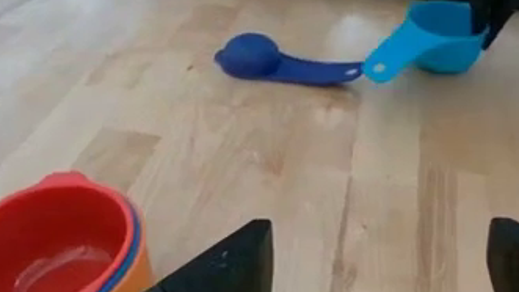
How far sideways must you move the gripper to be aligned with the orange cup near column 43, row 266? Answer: 15.7 cm to the left.
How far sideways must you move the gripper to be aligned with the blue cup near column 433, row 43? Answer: 7.1 cm to the right.
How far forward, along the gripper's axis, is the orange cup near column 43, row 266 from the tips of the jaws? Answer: Approx. 12.5 cm.
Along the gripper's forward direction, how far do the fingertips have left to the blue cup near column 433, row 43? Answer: Approx. 32.1 cm.
